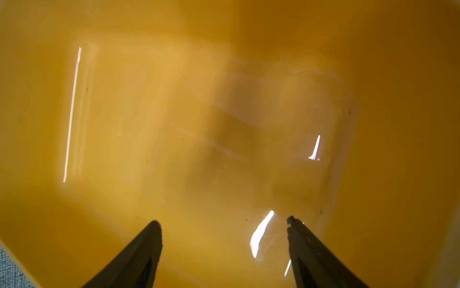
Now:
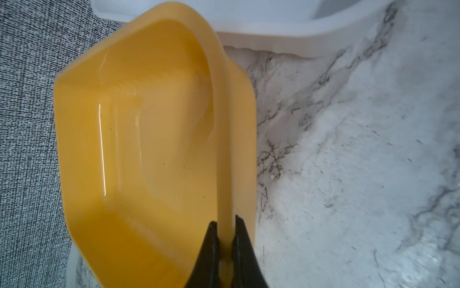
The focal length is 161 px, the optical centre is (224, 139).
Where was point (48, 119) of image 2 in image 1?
hidden
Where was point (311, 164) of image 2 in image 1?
out of view
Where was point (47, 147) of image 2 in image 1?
hidden
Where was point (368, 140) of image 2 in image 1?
out of view
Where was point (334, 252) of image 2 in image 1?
out of view
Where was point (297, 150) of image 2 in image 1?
out of view
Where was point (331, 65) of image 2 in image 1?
out of view
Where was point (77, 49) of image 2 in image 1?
hidden
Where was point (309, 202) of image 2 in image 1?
out of view
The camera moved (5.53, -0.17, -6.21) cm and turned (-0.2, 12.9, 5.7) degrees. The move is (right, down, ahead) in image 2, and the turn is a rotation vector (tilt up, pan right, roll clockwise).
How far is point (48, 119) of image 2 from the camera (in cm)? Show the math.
In image 1: hidden, so can't triangulate
Estimated depth ≈ 33.1 cm
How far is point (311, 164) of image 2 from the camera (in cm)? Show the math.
In image 1: out of view, so can't triangulate
Estimated depth ≈ 15.3 cm
